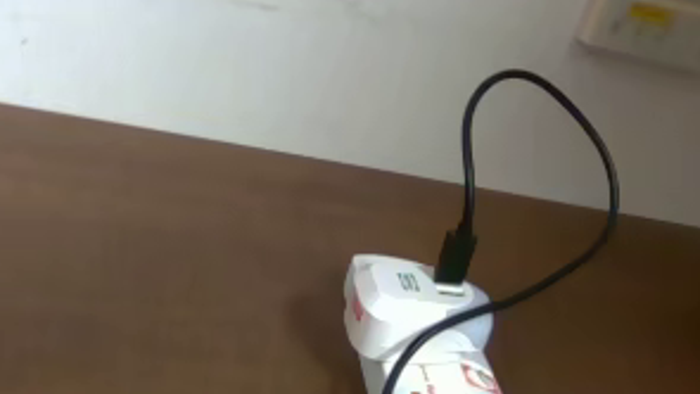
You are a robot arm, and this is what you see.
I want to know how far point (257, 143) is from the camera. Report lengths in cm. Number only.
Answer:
63.3
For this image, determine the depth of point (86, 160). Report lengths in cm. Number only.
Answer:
53.5
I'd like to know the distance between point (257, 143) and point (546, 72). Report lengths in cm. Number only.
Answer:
24.5
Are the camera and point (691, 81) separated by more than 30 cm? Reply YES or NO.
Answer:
YES
